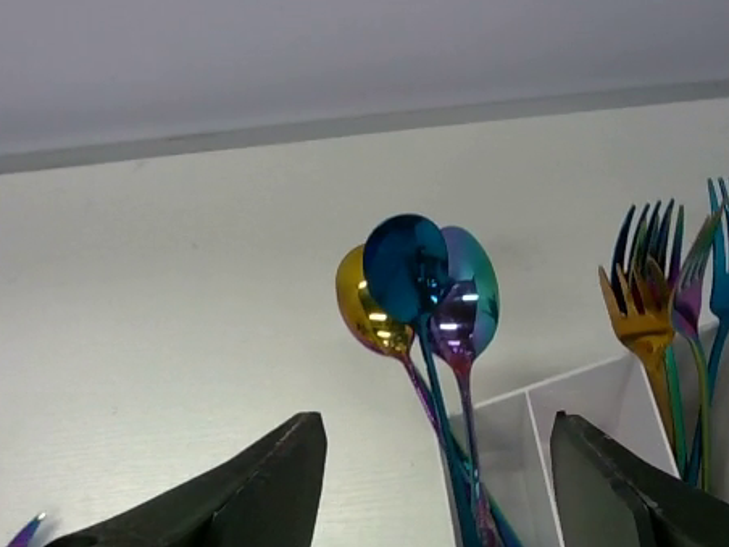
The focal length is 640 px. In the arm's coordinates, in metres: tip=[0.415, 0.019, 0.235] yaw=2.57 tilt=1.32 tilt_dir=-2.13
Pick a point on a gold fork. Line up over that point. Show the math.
Gold fork: pixel (642, 328)
Where the gripper would land: (461, 544)
Error right in the picture ≈ 0.079 m
Error up in the picture ≈ 0.076 m
Picture right, in the arm's axes = (cos(yaw), sin(yaw)) = (cos(2.57), sin(2.57)) = (-0.841, 0.541)
Picture up, in the arm's axes = (-sin(yaw), cos(yaw)) = (-0.541, -0.841)
Move = error right × picture right + error up × picture up = 0.079 × (-0.841, 0.541) + 0.076 × (-0.541, -0.841) = (-0.108, -0.021) m
Target = tip + move = (0.415, 0.019) + (-0.108, -0.021) = (0.307, -0.002) m
Length of the move = √((-0.108)² + (-0.021)²) = 0.110 m
Lined up already (within 0.02 m)? 0.110 ≥ 0.02, so no
